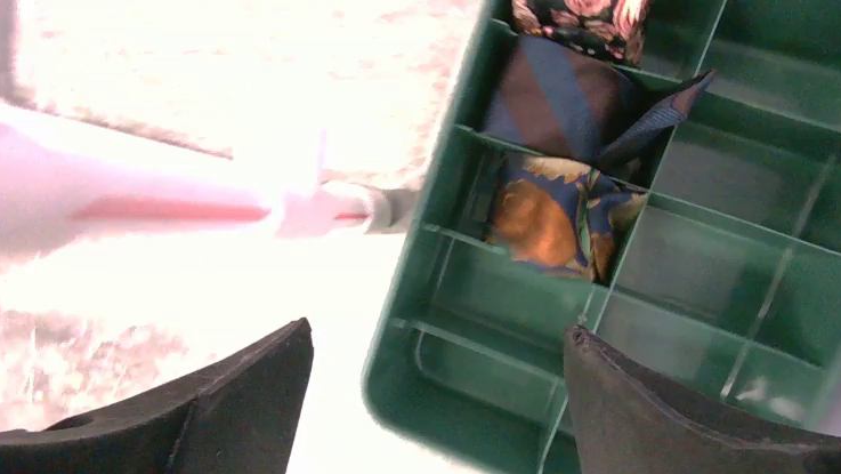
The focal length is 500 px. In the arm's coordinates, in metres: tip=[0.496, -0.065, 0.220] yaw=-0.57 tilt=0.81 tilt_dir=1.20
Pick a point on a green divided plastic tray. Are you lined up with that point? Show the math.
Green divided plastic tray: pixel (759, 256)
Going straight down, the gripper lands at: (507, 276)
Offset right in the image ≈ 0.163 m
Offset up in the image ≈ 0.016 m
Image right, in the arm's axes = (cos(yaw), sin(yaw)) = (cos(-0.57), sin(-0.57)) = (0.842, -0.540)
Image up, in the arm's axes = (-sin(yaw), cos(yaw)) = (0.540, 0.842)
Move = offset right × image right + offset up × image up = 0.163 × (0.842, -0.540) + 0.016 × (0.540, 0.842) = (0.146, -0.075) m
New position = tip + move = (0.496, -0.065) + (0.146, -0.075) = (0.642, -0.140) m
Distance to move = √(0.146² + (-0.075)²) = 0.164 m
Lined up (within 0.02 m)? 0.164 ≥ 0.02, so no
